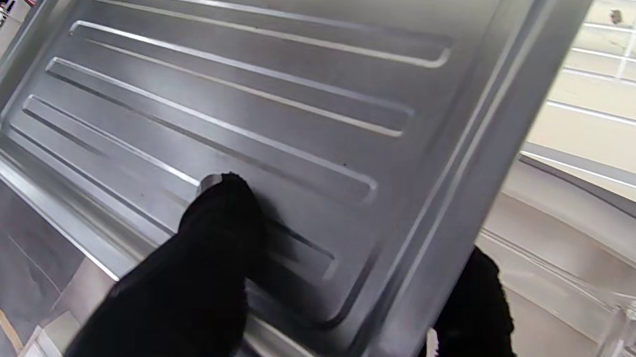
So how far away from us is pixel 173,107 in this picture? Tell me briefly.
Answer: The camera is separated from pixel 173,107 by 0.150 m.
When you look at this picture and think about how far things are from the camera, which would you say is nearer, pixel 422,259 or pixel 117,3? Use a full sentence.
Answer: Between pixel 117,3 and pixel 422,259, the nearer to the camera turns out to be pixel 422,259.
Work out how far pixel 597,348 is from the camera's viewpoint. Tell me briefly.
Answer: The image puts pixel 597,348 at a depth of 0.467 m.
Let me know the depth of pixel 409,26. Use a full sentence.
Answer: From the look of it, pixel 409,26 is 0.124 m from the camera.
Give me the range from the camera to pixel 288,153. Use a full sentence.
Answer: Seen from the camera, pixel 288,153 lies at a depth of 0.125 m.
If I'm looking through this camera, how far away is pixel 389,55? Tell me briefly.
Answer: From the lens, pixel 389,55 is about 0.123 m away.
How far is it from pixel 288,153 over to pixel 389,55? Tell me briefly.
Answer: From pixel 288,153 to pixel 389,55 it is 0.043 m.
Estimate how far pixel 597,348 lies from pixel 117,3 in the physical scene. Use a full sentence.
Answer: In the real scene, pixel 117,3 and pixel 597,348 are separated by 0.595 m, point to point.
